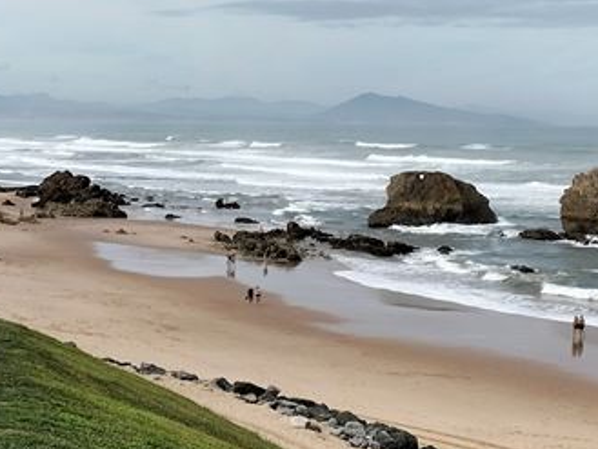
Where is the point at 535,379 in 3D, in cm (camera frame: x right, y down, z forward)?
(469, 308, 2071)

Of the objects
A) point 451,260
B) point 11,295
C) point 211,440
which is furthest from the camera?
point 451,260

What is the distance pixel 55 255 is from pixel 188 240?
24.1ft

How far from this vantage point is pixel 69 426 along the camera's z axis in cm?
855

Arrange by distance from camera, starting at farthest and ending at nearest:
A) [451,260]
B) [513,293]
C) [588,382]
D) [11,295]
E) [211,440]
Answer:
[451,260], [513,293], [11,295], [588,382], [211,440]

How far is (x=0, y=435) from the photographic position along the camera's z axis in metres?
7.78

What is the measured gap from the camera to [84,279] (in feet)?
99.6

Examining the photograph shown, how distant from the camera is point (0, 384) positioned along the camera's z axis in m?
9.69

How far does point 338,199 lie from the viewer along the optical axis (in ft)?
210

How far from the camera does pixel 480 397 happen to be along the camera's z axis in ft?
62.5

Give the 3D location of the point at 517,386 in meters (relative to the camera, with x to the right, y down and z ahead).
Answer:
(4.20, 3.13, 20.06)

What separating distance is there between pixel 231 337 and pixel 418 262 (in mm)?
15594

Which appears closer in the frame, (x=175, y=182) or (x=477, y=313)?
(x=477, y=313)

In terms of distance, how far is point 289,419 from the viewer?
590 inches

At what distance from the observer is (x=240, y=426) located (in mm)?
13725

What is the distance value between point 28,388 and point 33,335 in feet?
16.1

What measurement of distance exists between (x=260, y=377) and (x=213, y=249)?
66.7ft

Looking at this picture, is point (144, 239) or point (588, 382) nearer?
point (588, 382)

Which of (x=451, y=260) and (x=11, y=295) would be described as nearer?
(x=11, y=295)

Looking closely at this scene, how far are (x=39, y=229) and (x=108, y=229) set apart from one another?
3120mm

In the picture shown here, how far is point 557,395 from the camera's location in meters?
19.6

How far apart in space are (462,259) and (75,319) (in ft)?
62.5

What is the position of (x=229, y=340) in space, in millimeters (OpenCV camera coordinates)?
(-1560, 2625, 22817)
